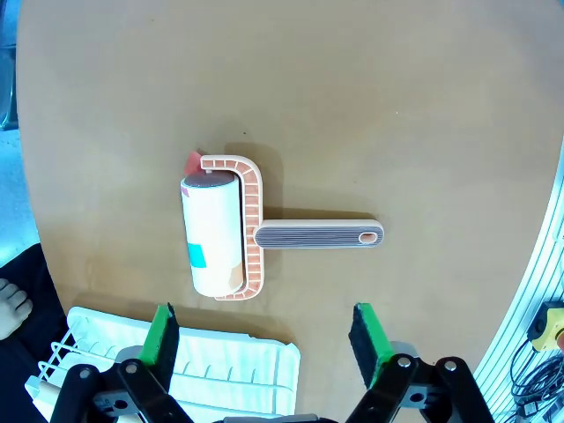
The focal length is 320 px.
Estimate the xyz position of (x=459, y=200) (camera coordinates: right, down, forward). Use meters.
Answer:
(0.168, -0.016, 0.271)

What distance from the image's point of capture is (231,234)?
269 millimetres

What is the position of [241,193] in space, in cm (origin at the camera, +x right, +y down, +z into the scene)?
(-3.6, -2.1, 27.8)

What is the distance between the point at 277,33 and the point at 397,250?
22.8 cm

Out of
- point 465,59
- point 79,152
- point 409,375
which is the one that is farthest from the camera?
point 79,152

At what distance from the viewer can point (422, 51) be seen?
221 mm

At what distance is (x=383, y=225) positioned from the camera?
29.0 centimetres

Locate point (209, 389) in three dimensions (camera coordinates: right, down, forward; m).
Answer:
(-0.105, 0.247, 0.408)

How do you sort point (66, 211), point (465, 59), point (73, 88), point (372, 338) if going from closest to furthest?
point (372, 338), point (465, 59), point (73, 88), point (66, 211)

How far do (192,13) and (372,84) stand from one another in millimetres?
163

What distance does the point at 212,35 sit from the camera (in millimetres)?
232

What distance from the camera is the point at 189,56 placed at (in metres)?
0.241

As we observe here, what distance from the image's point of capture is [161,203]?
30.1 cm

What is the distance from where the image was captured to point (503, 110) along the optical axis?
0.756ft

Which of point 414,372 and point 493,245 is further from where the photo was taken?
point 493,245

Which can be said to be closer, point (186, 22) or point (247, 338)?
point (186, 22)

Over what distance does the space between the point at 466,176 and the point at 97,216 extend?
15.03 inches

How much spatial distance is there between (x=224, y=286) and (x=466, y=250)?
0.246 metres

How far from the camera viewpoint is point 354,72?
0.236 m

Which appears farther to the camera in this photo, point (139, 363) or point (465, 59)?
point (465, 59)

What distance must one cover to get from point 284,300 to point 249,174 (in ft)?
0.484

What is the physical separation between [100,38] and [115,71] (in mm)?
41

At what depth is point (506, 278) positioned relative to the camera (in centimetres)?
30.2
